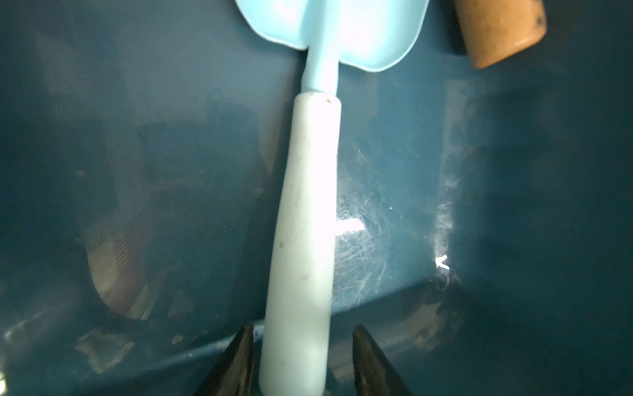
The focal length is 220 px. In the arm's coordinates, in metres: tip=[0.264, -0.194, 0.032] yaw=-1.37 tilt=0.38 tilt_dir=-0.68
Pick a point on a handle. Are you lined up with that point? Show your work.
Handle: at (293, 366)
Where the gripper would land: (306, 317)
Offset right in the image ~ -0.010 m
Offset up in the image ~ 0.001 m
Image right, in the arm's axes = (cos(yaw), sin(yaw)) = (cos(-1.37), sin(-1.37)) = (0.199, -0.980)
Image up, in the arm's axes = (-sin(yaw), cos(yaw)) = (0.980, 0.199)
Move = offset right * image right + offset up * image up = -0.010 * (0.199, -0.980) + 0.001 * (0.980, 0.199) = (-0.001, 0.010) m
New position = tip + move = (0.264, -0.194) + (-0.001, 0.010) = (0.263, -0.184) m
Length of the move = sqrt((-0.001)**2 + 0.010**2) = 0.010 m
Lined up (within 0.02 m)? 0.010 < 0.02, so yes
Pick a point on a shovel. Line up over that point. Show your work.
Shovel: at (363, 33)
Where the gripper would land: (306, 317)
Offset right in the image ~ 0.029 m
Offset up in the image ~ 0.109 m
Image right, in the arm's axes = (cos(yaw), sin(yaw)) = (cos(-1.37), sin(-1.37)) = (0.199, -0.980)
Image up, in the arm's axes = (-sin(yaw), cos(yaw)) = (0.980, 0.199)
Move = offset right * image right + offset up * image up = 0.029 * (0.199, -0.980) + 0.109 * (0.980, 0.199) = (0.113, -0.007) m
New position = tip + move = (0.264, -0.194) + (0.113, -0.007) = (0.377, -0.201) m
Length of the move = sqrt(0.113**2 + (-0.007)**2) = 0.113 m
Lined up to begin with (within 0.02 m)? 0.113 >= 0.02, so no
